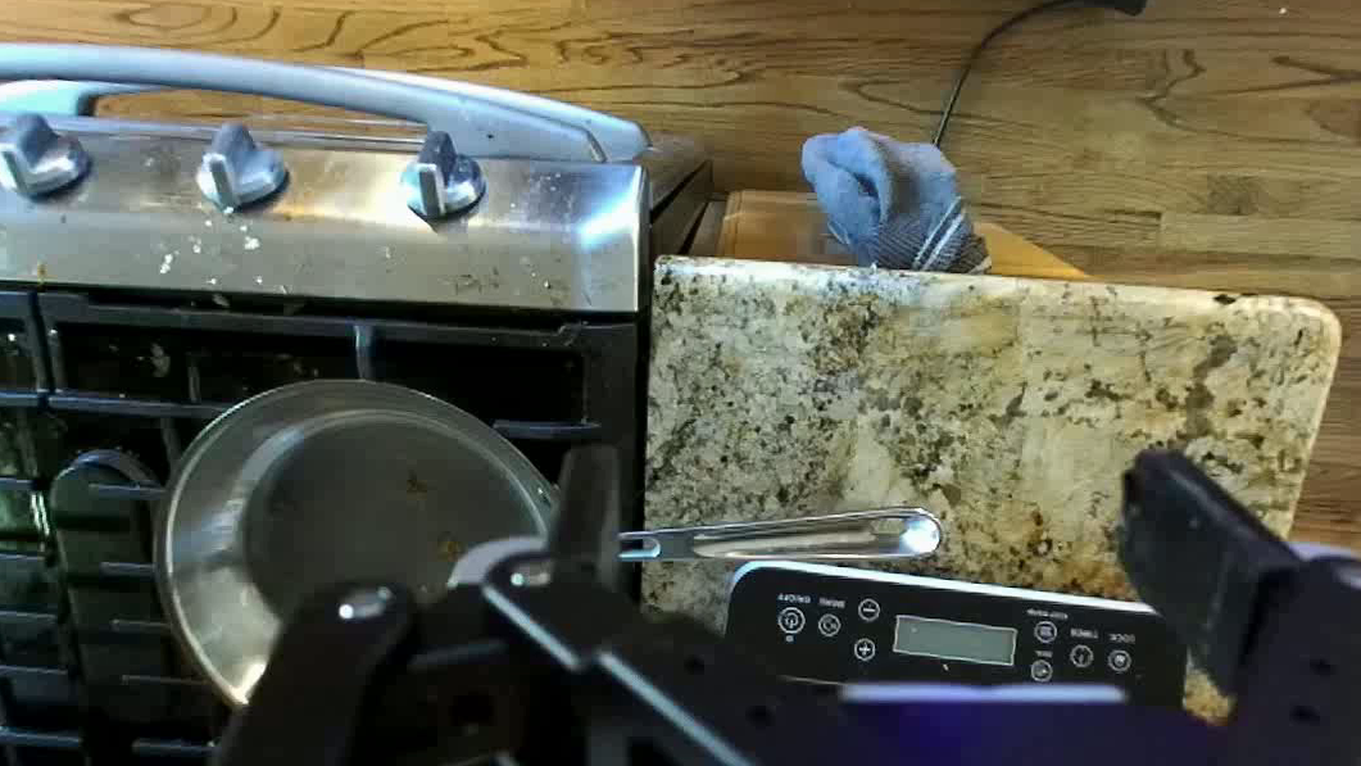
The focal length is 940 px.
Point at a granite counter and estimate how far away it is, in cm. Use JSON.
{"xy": [962, 381], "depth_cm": 59.8}
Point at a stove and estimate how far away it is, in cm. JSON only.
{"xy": [259, 241], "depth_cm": 55.3}
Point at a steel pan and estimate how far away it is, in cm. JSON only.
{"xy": [354, 498], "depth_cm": 61.0}
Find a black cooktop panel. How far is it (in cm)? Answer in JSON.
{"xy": [956, 639], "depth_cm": 59.9}
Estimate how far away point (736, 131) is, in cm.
146.6
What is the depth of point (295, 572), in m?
0.624
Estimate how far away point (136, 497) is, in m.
0.641
